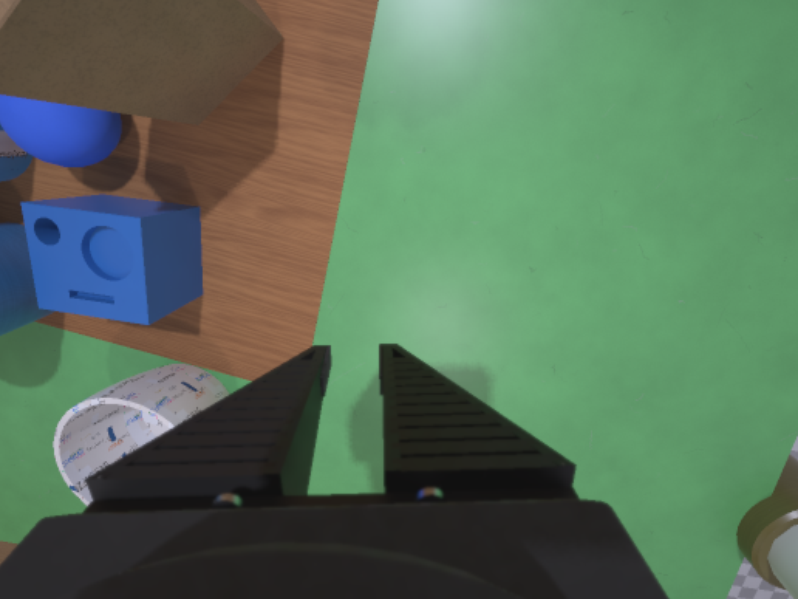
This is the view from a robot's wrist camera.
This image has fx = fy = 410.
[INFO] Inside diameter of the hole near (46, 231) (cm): 1.8 cm
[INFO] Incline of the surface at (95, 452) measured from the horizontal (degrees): 83 deg
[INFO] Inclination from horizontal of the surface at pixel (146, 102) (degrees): 90 deg
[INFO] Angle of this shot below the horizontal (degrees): 71 deg
